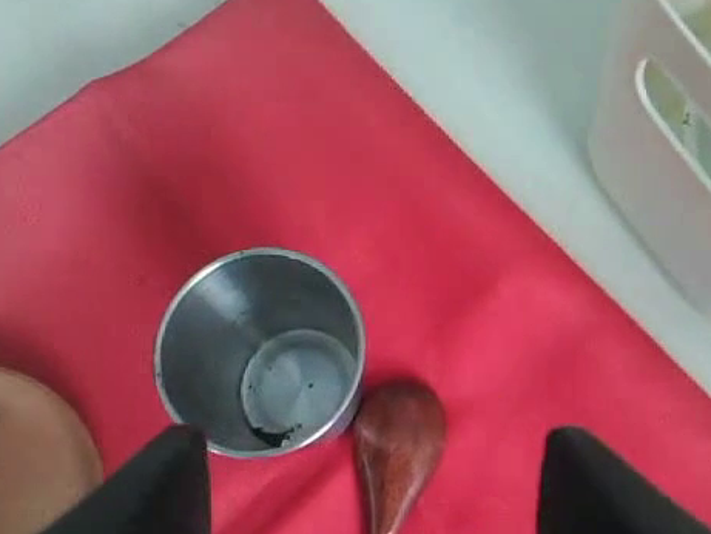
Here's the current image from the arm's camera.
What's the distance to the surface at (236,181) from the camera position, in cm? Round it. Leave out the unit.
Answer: 38
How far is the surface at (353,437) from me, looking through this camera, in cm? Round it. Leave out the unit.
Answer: 33
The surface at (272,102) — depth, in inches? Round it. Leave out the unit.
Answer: 15
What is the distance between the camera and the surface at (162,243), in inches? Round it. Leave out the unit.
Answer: 15
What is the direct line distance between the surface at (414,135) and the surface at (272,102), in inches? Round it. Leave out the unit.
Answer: 3
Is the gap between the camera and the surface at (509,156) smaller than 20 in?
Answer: yes
